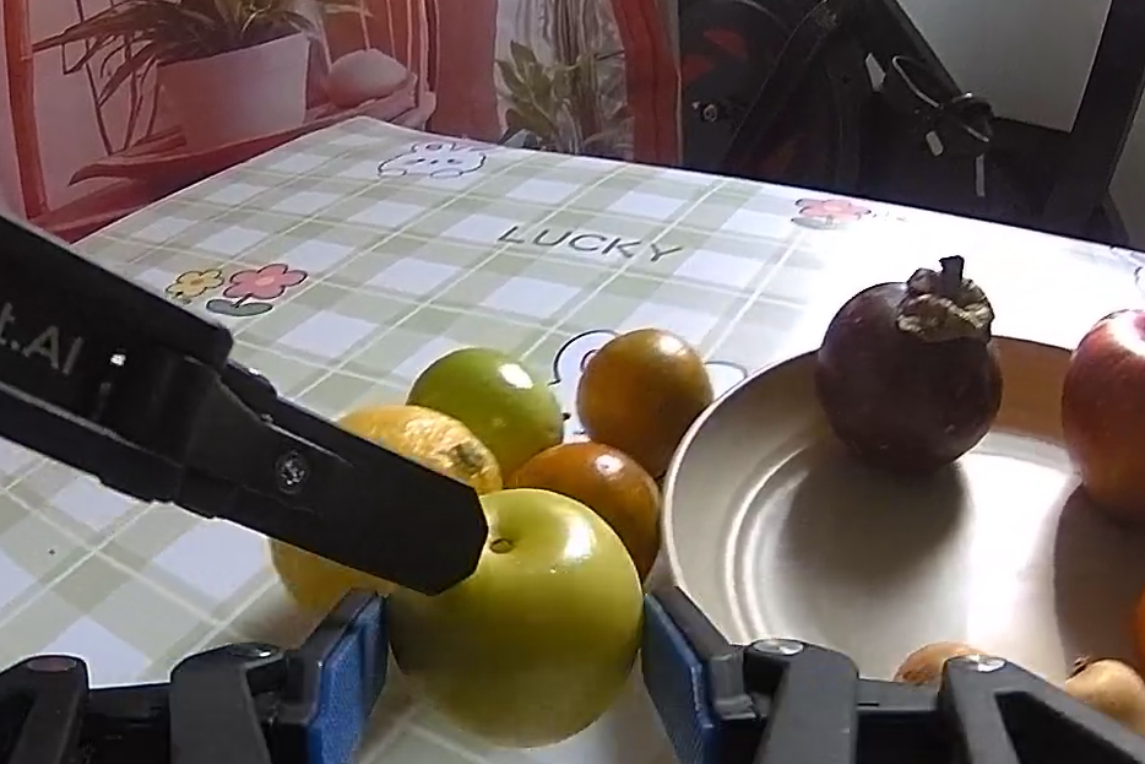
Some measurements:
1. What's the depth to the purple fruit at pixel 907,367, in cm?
It's 24.0 centimeters away.
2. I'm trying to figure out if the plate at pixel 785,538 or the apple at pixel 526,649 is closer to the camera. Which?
The apple sits closer.
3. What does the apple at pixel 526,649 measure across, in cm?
Roughly 3.6 centimeters.
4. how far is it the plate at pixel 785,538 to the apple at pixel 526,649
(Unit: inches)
About 5.8 inches.
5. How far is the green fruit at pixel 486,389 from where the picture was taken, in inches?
It's about 10.4 inches away.
